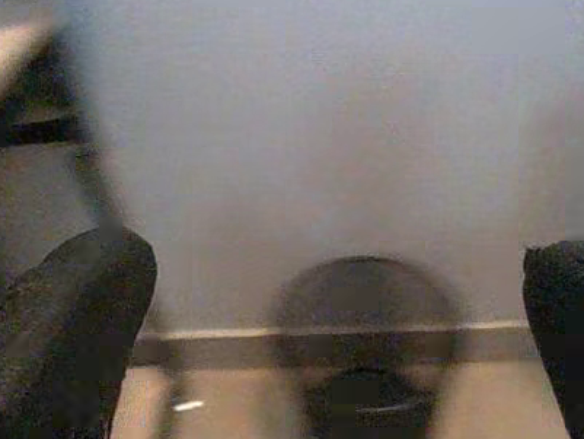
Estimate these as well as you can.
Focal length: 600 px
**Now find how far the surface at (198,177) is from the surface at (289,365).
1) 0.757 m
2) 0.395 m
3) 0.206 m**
2

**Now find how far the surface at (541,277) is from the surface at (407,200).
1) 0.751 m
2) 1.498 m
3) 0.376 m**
1

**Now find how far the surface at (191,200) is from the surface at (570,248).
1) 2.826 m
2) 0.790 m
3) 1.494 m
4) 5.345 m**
2

